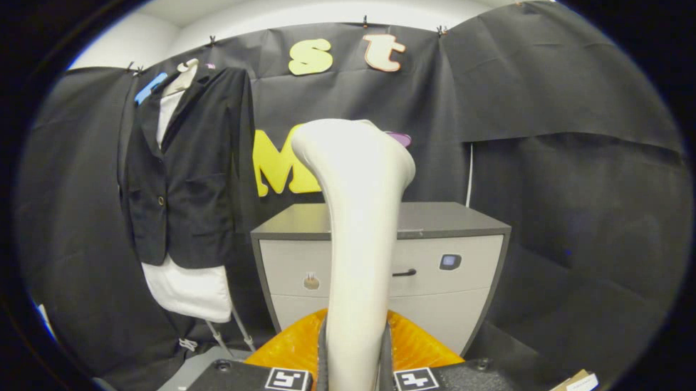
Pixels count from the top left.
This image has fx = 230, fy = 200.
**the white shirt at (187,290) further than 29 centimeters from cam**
Yes

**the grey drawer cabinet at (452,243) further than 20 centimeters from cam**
Yes

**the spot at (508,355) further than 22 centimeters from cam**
Yes

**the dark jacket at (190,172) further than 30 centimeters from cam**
Yes

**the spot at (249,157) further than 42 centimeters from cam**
Yes

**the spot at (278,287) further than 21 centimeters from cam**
Yes

